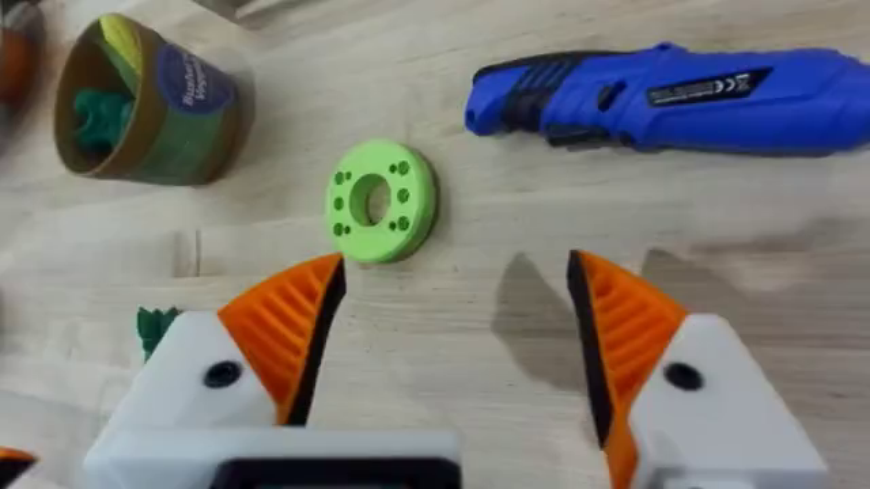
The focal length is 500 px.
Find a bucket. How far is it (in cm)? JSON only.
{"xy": [173, 148], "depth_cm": 41.2}
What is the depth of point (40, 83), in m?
0.694
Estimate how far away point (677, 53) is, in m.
0.246
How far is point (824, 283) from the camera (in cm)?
23.6
